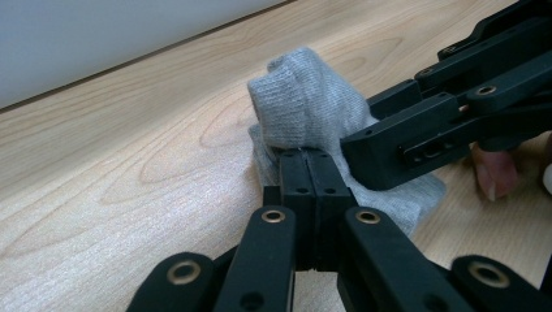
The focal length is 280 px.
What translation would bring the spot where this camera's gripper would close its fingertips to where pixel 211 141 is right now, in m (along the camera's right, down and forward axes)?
(-0.039, -0.014, 0.017)

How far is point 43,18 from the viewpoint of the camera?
10.8cm

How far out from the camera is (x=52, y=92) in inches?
5.18

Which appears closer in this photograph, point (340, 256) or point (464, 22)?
point (340, 256)

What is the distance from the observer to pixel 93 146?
4.69 inches

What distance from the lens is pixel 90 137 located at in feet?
0.398

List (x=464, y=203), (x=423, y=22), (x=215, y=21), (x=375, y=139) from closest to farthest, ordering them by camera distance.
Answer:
1. (x=375, y=139)
2. (x=464, y=203)
3. (x=215, y=21)
4. (x=423, y=22)

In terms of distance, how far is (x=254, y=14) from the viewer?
198 millimetres

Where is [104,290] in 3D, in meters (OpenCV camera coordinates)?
(-0.055, 0.043, 0.090)

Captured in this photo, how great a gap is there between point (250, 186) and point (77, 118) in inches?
3.30

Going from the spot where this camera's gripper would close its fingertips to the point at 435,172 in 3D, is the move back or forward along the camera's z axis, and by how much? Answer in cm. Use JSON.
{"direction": "forward", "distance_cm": 2.7}

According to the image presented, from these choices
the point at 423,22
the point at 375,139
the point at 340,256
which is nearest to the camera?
the point at 340,256

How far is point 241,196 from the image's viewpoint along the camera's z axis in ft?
0.381

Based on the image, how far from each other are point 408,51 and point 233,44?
0.125 meters

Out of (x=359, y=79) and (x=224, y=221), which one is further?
(x=359, y=79)

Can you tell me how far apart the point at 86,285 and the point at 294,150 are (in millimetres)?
80

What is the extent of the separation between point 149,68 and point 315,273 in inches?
5.19

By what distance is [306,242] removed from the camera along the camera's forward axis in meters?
0.073

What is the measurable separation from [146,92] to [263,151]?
0.258 ft

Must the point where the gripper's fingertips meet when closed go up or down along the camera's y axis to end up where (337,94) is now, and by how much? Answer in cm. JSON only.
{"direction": "up", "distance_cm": 2.8}

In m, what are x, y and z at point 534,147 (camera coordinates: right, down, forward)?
(0.151, -0.005, 0.164)

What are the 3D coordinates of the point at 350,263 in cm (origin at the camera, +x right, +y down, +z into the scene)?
(1.7, 2.5, 6.6)

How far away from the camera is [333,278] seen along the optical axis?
0.103 m

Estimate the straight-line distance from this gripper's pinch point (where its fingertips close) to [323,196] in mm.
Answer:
43

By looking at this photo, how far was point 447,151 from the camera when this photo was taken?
0.297 feet

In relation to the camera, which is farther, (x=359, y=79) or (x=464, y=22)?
(x=464, y=22)

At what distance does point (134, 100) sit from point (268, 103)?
8.7cm
